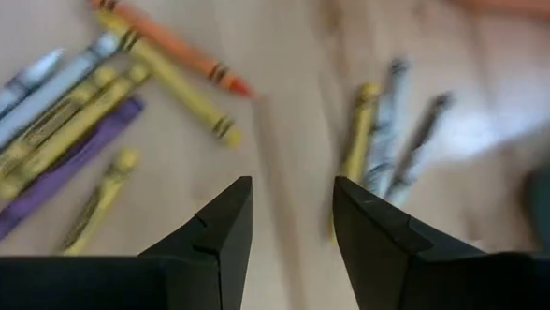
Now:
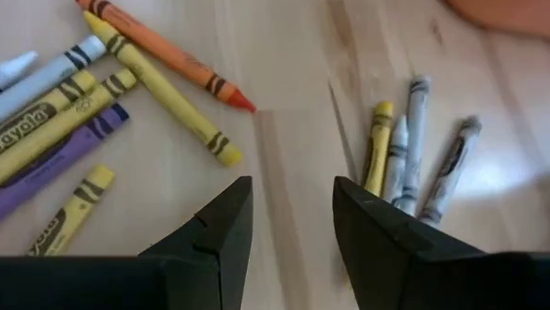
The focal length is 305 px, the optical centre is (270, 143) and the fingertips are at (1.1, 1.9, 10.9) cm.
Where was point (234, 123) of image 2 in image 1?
[235, 108]
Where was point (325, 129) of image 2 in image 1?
[314, 110]
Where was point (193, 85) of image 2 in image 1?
[197, 74]
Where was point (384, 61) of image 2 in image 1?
[370, 43]
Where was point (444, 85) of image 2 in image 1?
[426, 64]
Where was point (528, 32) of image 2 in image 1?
[511, 10]
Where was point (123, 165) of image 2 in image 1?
[144, 148]
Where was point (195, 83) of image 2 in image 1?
[199, 73]
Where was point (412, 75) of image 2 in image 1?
[396, 55]
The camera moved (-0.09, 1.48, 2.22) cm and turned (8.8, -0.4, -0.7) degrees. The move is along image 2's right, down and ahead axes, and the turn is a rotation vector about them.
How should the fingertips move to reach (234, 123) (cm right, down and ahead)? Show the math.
Same point in image 1: (235, 108)
Lens distortion: small
Without the rotation = (235, 108) rotated by (-8.8, 0.4, 0.7) degrees = (237, 155)
Parallax in y = 155 - 123 = 32 px
Pixels from centre = 155 - 143 = 12 px
Depth = (focal length × move down - pixels from centre × move ahead) / parallax = (305 × 1.48 - 12 × 2.22) / 32 = (451.4 - 26.64) / 32 = 424.76 / 32 = 13.3 cm
Right of the camera = (x - centre x) × depth / focal length = (234 - 270) × 13.3 / 305 = -1.6 cm
Down from the camera = (y - centre y) × depth / focal length = (123 - 143) × 13.3 / 305 = -0.9 cm
From the fingertips = (right, down, depth) - fingertips = (-1.6, -0.9, 13.3) - (1.1, 1.9, 10.9) = (-2.7, -2.8, 2.4) cm
Between the fingers? no
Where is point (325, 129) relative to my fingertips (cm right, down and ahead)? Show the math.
Same point in image 1: (314, 110)
Lens distortion: small
Without the rotation = (314, 110) rotated by (-8.8, 0.4, 0.7) degrees = (316, 158)
Parallax in y = 158 - 129 = 29 px
Pixels from centre = 158 - 143 = 15 px
Depth = (focal length × move down - pixels from centre × move ahead) / parallax = (305 × 1.48 - 15 × 2.22) / 29 = (451.4 - 33.3) / 29 = 418.1 / 29 = 14.4 cm
Right of the camera = (x - centre x) × depth / focal length = (325 - 270) × 14.4 / 305 = 2.6 cm
Down from the camera = (y - centre y) × depth / focal length = (129 - 143) × 14.4 / 305 = -0.7 cm
From the fingertips = (right, down, depth) - fingertips = (2.6, -0.7, 14.4) - (1.1, 1.9, 10.9) = (1.5, -2.6, 3.5) cm
Between the fingers? no
